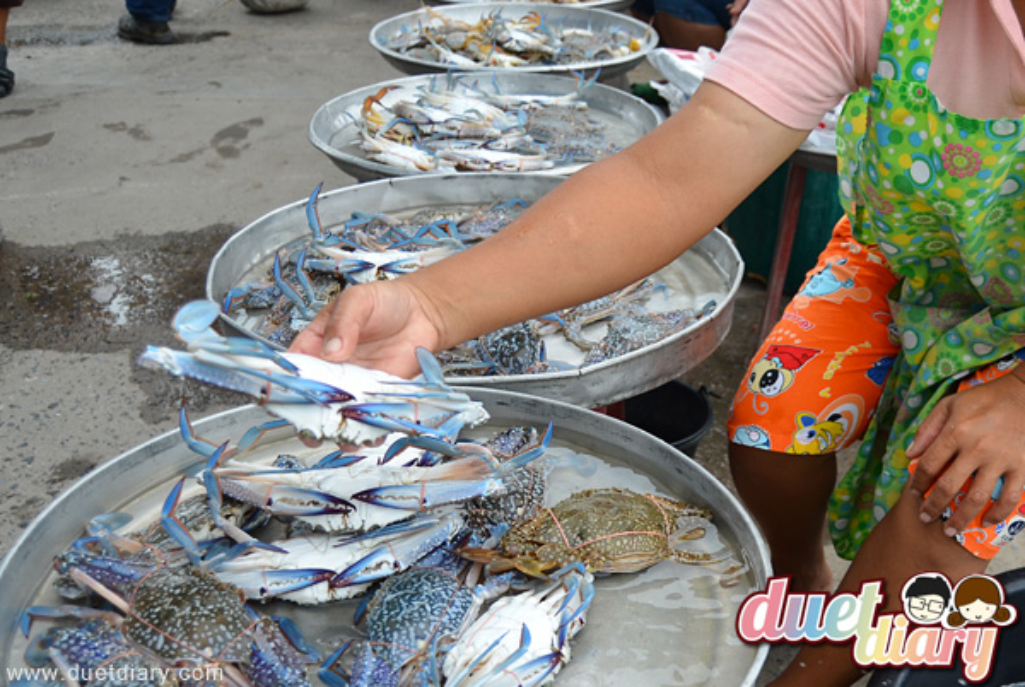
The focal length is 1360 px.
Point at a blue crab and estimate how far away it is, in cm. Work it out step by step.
Location: (368, 486)
Opposite edges: (210, 493), (545, 448)
Size in pixels = √((545 - 210)² + (493 - 448)²) = 338 px
Actual size ≈ 26.2 cm
Depth = focal length × actual size / size in pixels = 1360 × 26.2 / 338 = 105.4 cm
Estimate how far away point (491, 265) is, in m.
1.066
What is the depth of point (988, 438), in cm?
109.5
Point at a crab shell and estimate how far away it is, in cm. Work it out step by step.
Location: (598, 534)
Opposite edges: (463, 552), (709, 518)
Size in pixels = √((709 - 463)² + (552 - 518)²) = 248 px
Actual size ≈ 19.7 cm
Depth = focal length × actual size / size in pixels = 1360 × 19.7 / 248 = 108.0 cm
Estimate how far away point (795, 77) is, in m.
1.060
